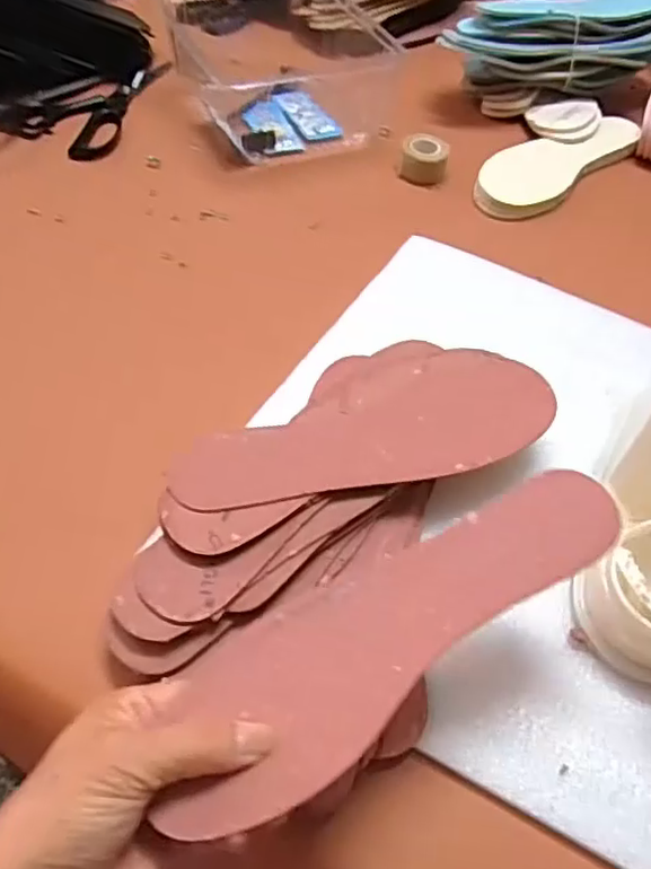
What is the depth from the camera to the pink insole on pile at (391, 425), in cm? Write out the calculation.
Edge pixels: (166, 486), (553, 391)
Physical size across the line of sight ≈ 23.9 cm
Size in pixels = √((553 - 166)² + (486 - 391)²) = 398 px
Focal length ≈ 710 px
Distance = focal length · physical size / size in pixels = 710 · 23.9 / 398 = 42.6 cm
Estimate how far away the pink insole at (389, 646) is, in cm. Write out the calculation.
Edge pixels: (153, 804), (610, 545)
Physical size across the line of sight ≈ 22.7 cm
Size in pixels = √((610 - 153)² + (804 - 545)²) = 525 px
Distance = focal length · physical size / size in pixels = 710 · 22.7 / 525 = 30.7 cm
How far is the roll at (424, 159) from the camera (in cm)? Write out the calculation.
Edge pixels: (424, 133), (424, 186)
Physical size across the line of sight ≈ 5.2 cm
Size in pixels = 186 - 133 = 53 px
Distance = focal length · physical size / size in pixels = 710 · 5.2 / 53 = 69.7 cm
